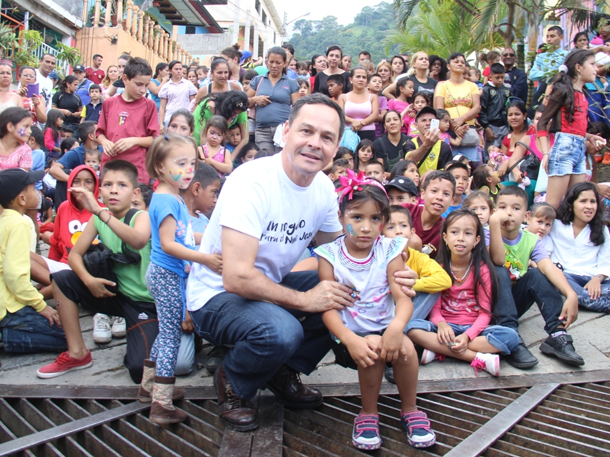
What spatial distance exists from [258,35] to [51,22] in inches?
843

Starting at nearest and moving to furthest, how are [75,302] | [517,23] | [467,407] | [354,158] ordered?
[467,407]
[75,302]
[354,158]
[517,23]

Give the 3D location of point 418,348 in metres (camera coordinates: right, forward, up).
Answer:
(0.75, 3.55, -0.80)

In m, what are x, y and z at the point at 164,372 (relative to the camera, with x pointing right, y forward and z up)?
(-0.72, 2.75, -0.74)

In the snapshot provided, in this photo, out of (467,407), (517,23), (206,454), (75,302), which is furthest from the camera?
(517,23)

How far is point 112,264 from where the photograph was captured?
3.53 meters

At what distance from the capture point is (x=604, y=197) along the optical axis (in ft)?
19.6

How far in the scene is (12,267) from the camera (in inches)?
139

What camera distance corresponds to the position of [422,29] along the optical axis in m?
19.2

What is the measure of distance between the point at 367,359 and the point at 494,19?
11.0 metres

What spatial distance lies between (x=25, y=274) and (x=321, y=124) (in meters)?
2.31

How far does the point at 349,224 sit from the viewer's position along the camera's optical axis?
9.05 ft

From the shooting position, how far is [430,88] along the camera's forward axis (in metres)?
8.25

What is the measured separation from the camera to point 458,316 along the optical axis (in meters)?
3.65

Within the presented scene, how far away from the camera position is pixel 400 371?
2587 millimetres

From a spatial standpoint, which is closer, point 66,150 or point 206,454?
point 206,454

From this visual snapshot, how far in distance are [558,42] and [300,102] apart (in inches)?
300

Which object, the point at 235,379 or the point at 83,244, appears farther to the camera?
the point at 83,244

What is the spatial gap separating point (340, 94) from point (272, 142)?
147 centimetres

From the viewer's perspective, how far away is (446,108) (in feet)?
24.4

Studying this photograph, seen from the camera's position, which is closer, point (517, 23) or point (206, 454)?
point (206, 454)

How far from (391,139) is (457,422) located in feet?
14.4

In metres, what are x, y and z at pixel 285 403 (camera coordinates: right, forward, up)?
(-0.10, 2.89, -0.94)
